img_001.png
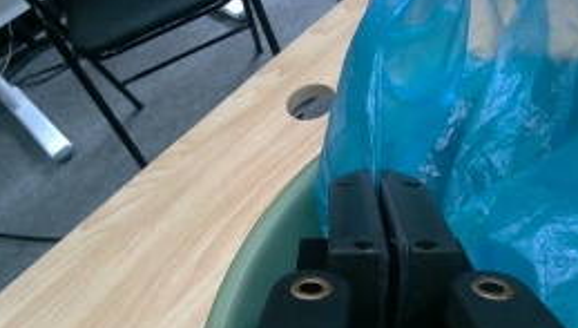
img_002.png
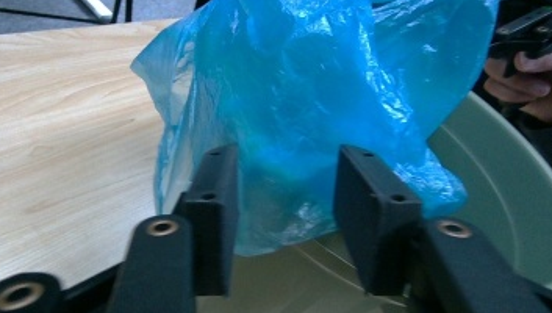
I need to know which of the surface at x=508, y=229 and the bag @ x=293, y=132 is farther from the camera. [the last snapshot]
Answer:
The surface at x=508, y=229
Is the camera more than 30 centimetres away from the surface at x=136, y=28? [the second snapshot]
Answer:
Yes
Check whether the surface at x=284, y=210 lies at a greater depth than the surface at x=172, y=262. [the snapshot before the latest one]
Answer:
No
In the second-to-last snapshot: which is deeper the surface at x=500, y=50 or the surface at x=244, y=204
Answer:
The surface at x=244, y=204
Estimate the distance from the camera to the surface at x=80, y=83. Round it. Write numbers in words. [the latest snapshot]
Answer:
Thirty-nine centimetres
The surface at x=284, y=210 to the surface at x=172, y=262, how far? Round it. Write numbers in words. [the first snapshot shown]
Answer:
Twenty-seven centimetres
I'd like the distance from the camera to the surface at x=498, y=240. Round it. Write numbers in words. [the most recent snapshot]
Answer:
Nineteen centimetres
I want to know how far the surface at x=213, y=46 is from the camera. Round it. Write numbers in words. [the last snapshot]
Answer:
Fourteen centimetres
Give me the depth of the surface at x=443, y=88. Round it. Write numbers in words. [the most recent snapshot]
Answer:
Sixteen centimetres
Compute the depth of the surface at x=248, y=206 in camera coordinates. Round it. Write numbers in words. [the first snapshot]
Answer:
Forty-two centimetres
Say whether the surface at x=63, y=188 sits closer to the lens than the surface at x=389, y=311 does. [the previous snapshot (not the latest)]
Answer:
No
